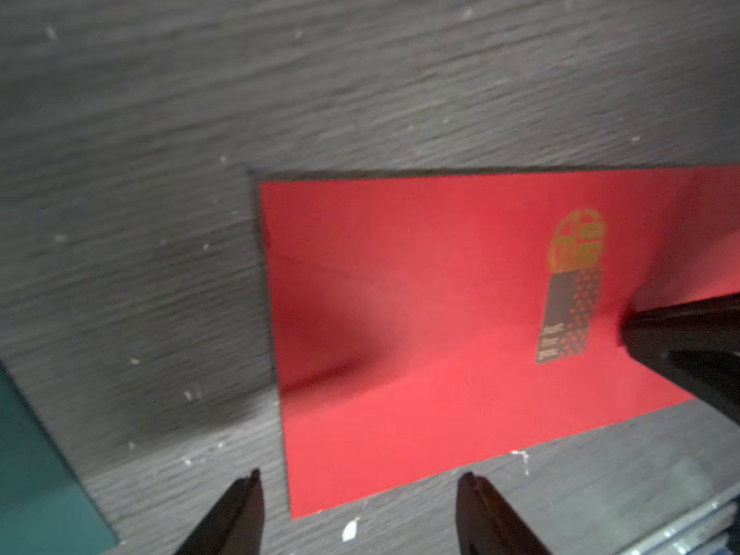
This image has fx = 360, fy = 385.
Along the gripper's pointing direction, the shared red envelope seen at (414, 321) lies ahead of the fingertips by 4.1 centimeters.
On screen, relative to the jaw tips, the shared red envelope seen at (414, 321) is higher.
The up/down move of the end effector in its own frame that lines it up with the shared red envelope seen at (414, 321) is 2.8 centimeters up.
